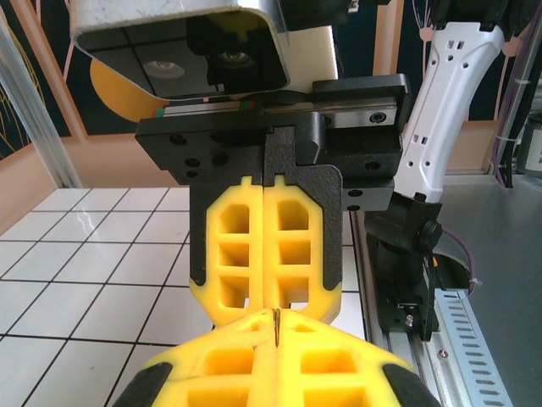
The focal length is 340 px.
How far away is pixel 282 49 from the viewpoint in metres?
0.084

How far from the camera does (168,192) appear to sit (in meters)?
0.757

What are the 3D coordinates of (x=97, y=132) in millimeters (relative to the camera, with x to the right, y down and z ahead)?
(-412, -174, 798)

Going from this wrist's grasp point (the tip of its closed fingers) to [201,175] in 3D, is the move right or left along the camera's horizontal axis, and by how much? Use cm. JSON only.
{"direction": "left", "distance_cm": 2.5}

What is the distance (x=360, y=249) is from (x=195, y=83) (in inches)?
19.44

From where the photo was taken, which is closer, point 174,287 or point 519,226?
point 174,287

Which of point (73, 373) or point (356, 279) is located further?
point (356, 279)

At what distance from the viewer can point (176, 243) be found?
1.985 ft

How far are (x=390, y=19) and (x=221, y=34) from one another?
623 millimetres

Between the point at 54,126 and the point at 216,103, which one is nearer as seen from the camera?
the point at 216,103

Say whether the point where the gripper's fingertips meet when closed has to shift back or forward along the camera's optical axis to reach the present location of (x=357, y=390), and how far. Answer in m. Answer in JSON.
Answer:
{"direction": "back", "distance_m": 0.035}

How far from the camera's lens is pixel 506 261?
50.2 centimetres

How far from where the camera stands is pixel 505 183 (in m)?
0.656

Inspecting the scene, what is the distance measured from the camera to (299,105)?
125mm

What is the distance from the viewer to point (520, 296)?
449 millimetres

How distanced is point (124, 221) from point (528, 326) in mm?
681

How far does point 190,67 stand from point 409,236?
0.369 meters

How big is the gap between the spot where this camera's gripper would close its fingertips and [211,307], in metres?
0.026

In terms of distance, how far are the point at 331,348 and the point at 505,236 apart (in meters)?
0.605

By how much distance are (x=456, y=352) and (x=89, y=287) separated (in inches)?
20.98

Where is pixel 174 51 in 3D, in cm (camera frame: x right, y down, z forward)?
(-2.3, -3.7, 7.9)

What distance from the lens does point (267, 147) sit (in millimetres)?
114

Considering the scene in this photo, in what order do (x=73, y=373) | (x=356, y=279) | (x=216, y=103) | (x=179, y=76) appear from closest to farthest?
(x=179, y=76) < (x=216, y=103) < (x=73, y=373) < (x=356, y=279)

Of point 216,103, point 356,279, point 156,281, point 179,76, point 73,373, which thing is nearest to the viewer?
point 179,76

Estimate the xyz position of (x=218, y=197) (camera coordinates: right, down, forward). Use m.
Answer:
(-0.017, -0.003, 0.115)

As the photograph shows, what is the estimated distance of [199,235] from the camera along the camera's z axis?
11.4cm

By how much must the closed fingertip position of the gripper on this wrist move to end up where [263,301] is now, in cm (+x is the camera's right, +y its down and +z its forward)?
(-0.3, -0.3, 1.4)
